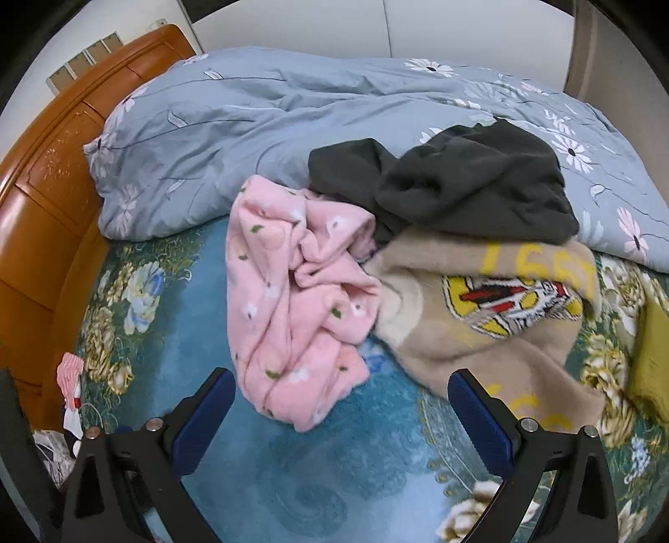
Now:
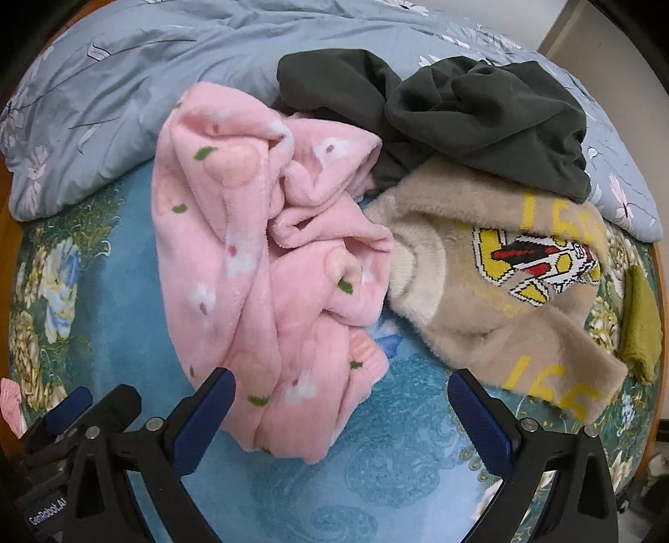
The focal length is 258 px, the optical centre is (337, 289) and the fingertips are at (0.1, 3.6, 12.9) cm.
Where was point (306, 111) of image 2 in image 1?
[327, 194]
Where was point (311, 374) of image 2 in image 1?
[308, 366]
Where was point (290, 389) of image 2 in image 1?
[293, 373]
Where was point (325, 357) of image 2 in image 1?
[320, 358]
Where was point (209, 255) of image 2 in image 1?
[257, 286]
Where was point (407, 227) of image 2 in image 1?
[394, 277]
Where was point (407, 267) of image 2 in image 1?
[394, 307]
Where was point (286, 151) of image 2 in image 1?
[301, 230]
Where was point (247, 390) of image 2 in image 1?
[265, 366]
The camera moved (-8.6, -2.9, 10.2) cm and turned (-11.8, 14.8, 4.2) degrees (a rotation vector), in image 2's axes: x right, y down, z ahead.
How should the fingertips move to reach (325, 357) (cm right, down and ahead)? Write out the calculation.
In image 1: (320, 358)
Lens distortion: small
Without the rotation = (320, 358) rotated by (11.8, -14.8, -4.2) degrees = (255, 309)
Parallax in x = 255 - 325 = -70 px
Pixels from centre = 255 - 337 = -82 px
Depth = (focal length * move right - pixels from centre * move ahead) / parallax = (258 * (-8.6) - (-82) * 10.2) / (-70) = (-2218.8 - (-836.4)) / (-70) = -1382.4 / (-70) = 19.7 cm
Right of the camera: about -0.9 cm
Down from the camera: about 5.4 cm
From the fingertips = (right, down, depth) - fingertips = (-0.9, 5.4, 19.7) - (0.1, 3.6, 12.9) = (-1.0, 1.8, 6.8) cm
Between the fingers? no
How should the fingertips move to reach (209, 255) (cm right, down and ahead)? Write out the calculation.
In image 1: (257, 286)
Lens distortion: too large to triangulate
Depth by eye: about 16.5 cm
Right of the camera: about -9.0 cm
Down from the camera: about -2.4 cm
From the fingertips = (right, down, depth) - fingertips = (-9.0, -2.4, 16.5) - (0.1, 3.6, 12.9) = (-9.1, -6.0, 3.6) cm
Between the fingers? no
